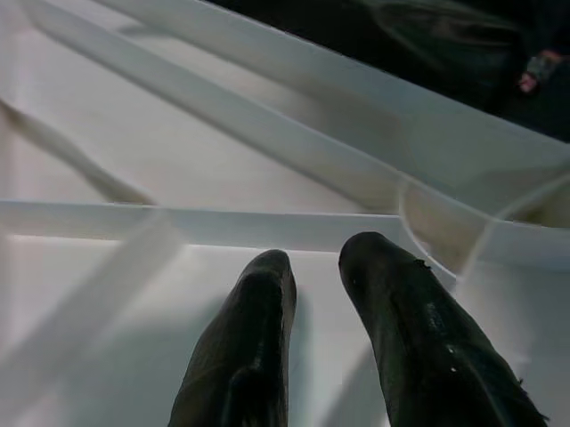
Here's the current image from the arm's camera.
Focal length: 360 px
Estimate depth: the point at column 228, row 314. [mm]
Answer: 68 millimeters
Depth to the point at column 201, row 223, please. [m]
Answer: 0.143 meters
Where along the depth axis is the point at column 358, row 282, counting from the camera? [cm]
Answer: 8.7 centimeters
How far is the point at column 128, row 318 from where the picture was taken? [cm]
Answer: 13.1 centimeters
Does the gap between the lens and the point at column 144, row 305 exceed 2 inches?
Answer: yes
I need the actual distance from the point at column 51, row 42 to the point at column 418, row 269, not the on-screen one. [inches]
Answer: 10.8 inches
